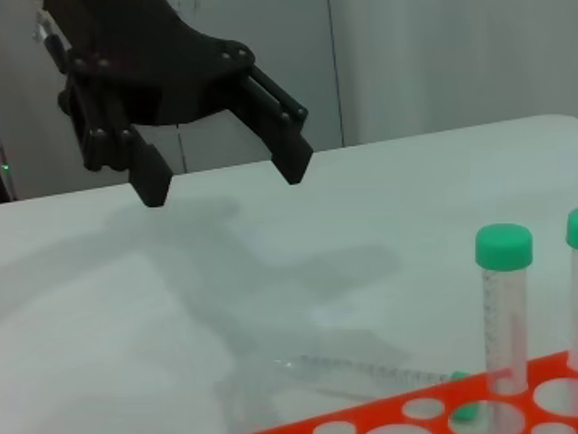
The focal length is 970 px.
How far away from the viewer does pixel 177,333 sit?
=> Around 58.3 centimeters
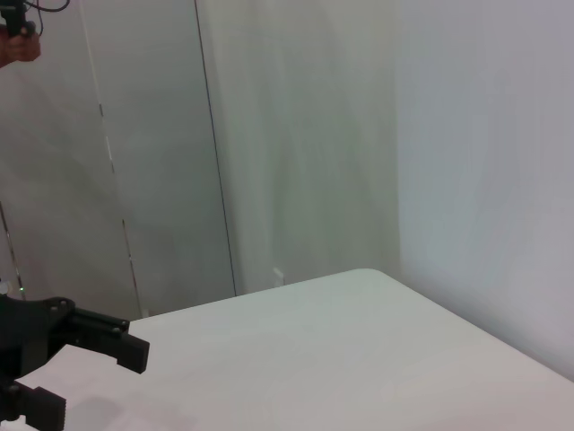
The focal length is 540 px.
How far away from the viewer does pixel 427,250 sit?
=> Around 70.2 centimeters
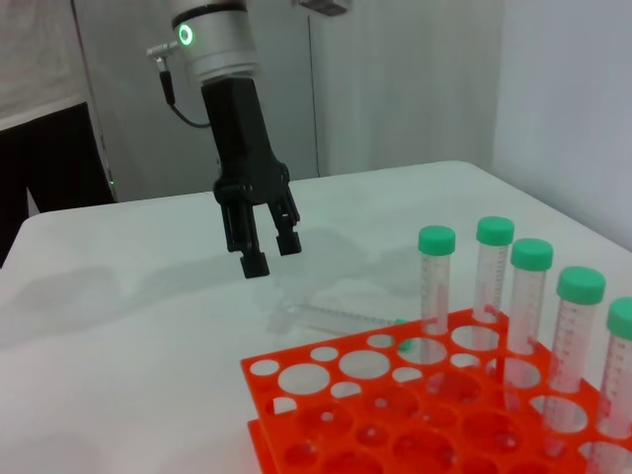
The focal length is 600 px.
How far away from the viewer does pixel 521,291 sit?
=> Around 34.3 centimeters
